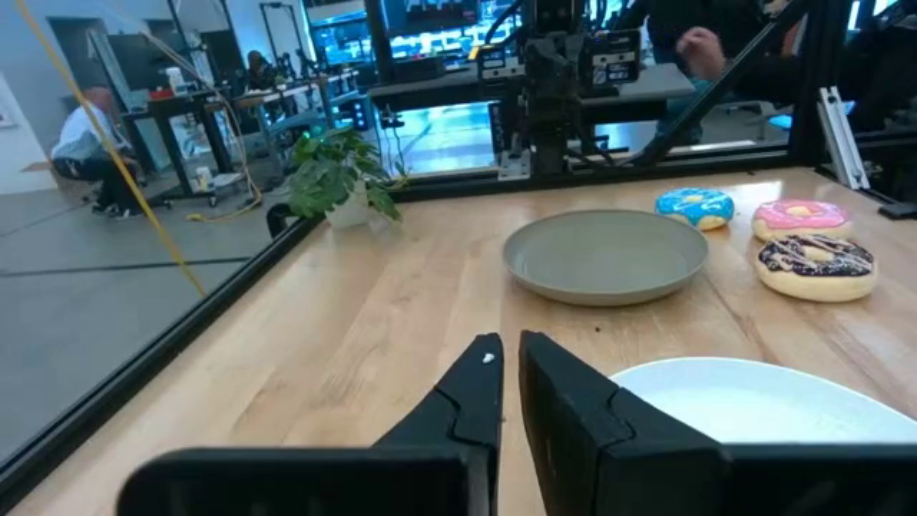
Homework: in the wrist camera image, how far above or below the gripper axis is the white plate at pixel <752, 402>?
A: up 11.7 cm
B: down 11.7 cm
B: down 11.7 cm
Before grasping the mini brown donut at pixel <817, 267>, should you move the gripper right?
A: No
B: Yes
B: Yes
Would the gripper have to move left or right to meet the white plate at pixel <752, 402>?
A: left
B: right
B: right
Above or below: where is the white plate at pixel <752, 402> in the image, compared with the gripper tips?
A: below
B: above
A: below
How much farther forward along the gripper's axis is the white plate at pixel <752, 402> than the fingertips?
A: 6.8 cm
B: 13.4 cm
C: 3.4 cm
B: 13.4 cm
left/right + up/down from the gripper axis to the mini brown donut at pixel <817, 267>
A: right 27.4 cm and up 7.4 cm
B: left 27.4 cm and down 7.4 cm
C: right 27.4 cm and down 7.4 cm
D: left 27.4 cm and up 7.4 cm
C: right 27.4 cm and down 7.4 cm
